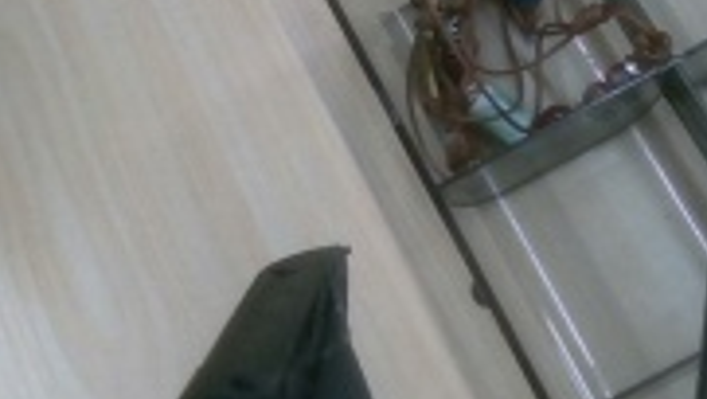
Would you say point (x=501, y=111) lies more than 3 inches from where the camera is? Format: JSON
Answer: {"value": true}
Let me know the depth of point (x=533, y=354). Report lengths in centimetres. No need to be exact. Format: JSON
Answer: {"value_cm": 20}
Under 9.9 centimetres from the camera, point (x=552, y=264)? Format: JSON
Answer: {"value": false}
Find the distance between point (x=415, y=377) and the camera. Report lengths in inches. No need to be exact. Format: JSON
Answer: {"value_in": 8}
